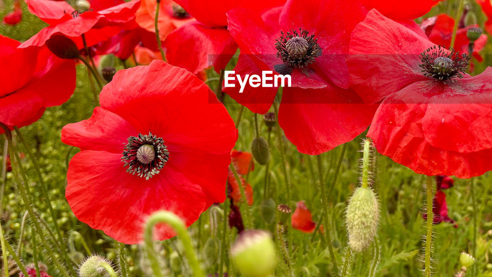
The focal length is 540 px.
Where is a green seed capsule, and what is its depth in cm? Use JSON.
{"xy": [362, 219], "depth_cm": 17.6}
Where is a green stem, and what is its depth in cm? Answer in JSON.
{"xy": [325, 212], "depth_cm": 21.9}
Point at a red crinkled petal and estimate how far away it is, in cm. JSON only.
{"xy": [128, 197], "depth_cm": 19.6}
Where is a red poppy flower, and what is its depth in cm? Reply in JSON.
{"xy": [435, 101], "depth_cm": 18.4}
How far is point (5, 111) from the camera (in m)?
0.211
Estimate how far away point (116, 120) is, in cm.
20.4
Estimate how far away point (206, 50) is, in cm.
22.2
